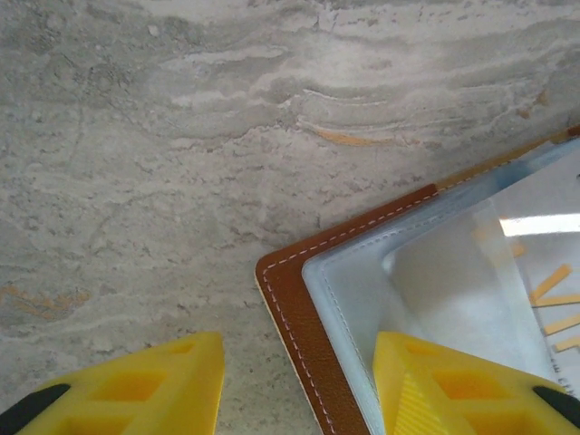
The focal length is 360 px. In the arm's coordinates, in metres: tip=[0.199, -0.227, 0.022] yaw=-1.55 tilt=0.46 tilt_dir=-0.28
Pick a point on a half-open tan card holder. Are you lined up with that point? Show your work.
Half-open tan card holder: at (321, 334)
Spot straight below the gripper: (295, 341)
Offset right in the image ≈ 0.007 m
Offset up in the image ≈ 0.002 m
Image right, in the arm's axes = (cos(yaw), sin(yaw)) = (cos(-1.55), sin(-1.55)) = (0.021, -1.000)
Image up, in the arm's axes = (-sin(yaw), cos(yaw)) = (1.000, 0.021)
Move = offset right × image right + offset up × image up = 0.007 × (0.021, -1.000) + 0.002 × (1.000, 0.021) = (0.002, -0.007) m
Goal = tip + move = (0.199, -0.227) + (0.002, -0.007) = (0.201, -0.234) m
Length of the move = √(0.002² + (-0.007)²) = 0.007 m
Lined up (within 0.02 m)? 0.007 < 0.02, so yes
